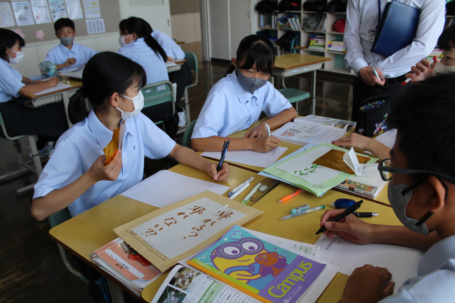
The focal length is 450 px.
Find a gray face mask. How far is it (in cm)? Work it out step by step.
Position in the image: (401, 206)
Edge pixels: (389, 182), (425, 235)
Size in the image = sqrt((425 - 389)^2 + (235 - 182)^2) = 64 px
True size ≈ 11.9 cm
Depth = focal length * true size / size in the image = 450 * 11.9 / 64 = 83.7 cm
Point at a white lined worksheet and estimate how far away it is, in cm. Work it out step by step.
Position in the image: (371, 256)
Edge pixels: (316, 244), (416, 264)
Size in the image = sqrt((416 - 316)^2 + (264 - 244)^2) = 102 px
True size ≈ 22.6 cm
Depth = focal length * true size / size in the image = 450 * 22.6 / 102 = 99.7 cm
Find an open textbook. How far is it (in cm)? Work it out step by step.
Position in the image: (313, 130)
Edge pixels: (271, 133), (354, 126)
Size in the image = sqrt((354 - 271)^2 + (133 - 126)^2) = 83 px
True size ≈ 31.7 cm
Depth = focal length * true size / size in the image = 450 * 31.7 / 83 = 171.9 cm
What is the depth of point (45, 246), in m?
2.009
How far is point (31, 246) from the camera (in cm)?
201.2
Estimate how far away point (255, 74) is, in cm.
172.3
